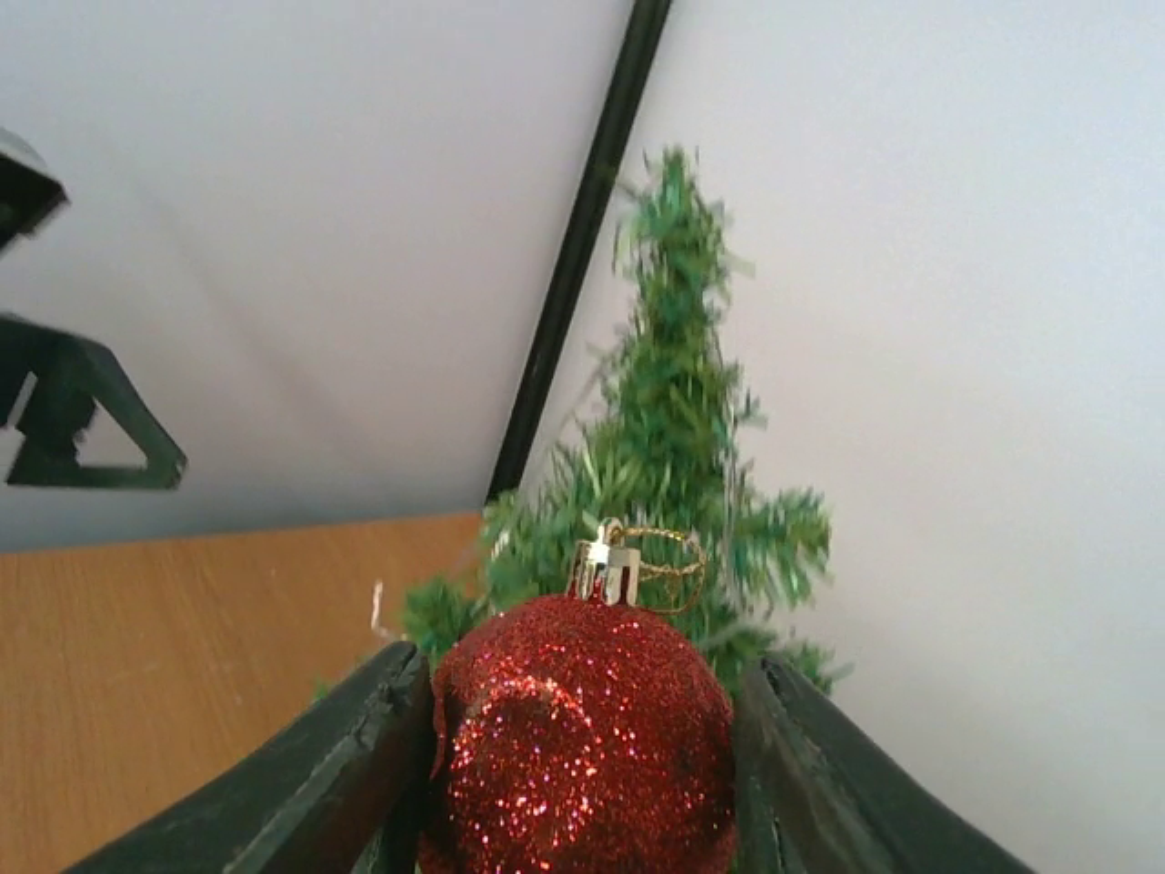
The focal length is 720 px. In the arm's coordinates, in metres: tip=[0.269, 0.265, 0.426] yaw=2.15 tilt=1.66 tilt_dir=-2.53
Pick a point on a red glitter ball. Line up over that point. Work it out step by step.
Red glitter ball: pixel (585, 720)
Where the gripper would land: (592, 676)
Gap right in the picture: about -0.002 m
Gap up in the picture: about -0.012 m
Picture right, in the arm's axes = (cos(yaw), sin(yaw)) = (cos(2.15), sin(2.15)) = (-0.547, 0.837)
Picture up, in the arm's axes = (-sin(yaw), cos(yaw)) = (-0.837, -0.547)
Move = gap right * picture right + gap up * picture up = -0.002 * (-0.547, 0.837) + (-0.012) * (-0.837, -0.547) = (0.011, 0.005) m
Goal = tip + move = (0.269, 0.265) + (0.011, 0.005) = (0.280, 0.270) m
Distance to move = sqrt(0.011^2 + 0.005^2) = 0.012 m
Lined up to begin with (within 0.02 m)? 0.012 < 0.02, so yes
